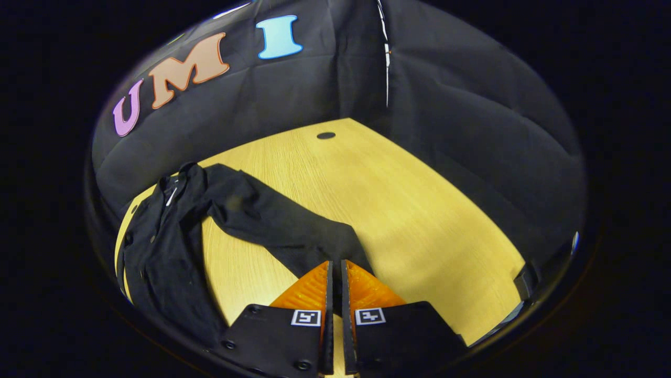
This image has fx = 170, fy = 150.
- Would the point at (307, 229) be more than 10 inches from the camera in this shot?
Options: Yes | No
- No
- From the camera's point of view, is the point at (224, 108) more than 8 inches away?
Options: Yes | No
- Yes
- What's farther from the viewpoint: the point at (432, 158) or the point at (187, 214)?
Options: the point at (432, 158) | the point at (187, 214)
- the point at (432, 158)
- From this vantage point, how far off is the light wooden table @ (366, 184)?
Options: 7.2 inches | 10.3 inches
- 10.3 inches
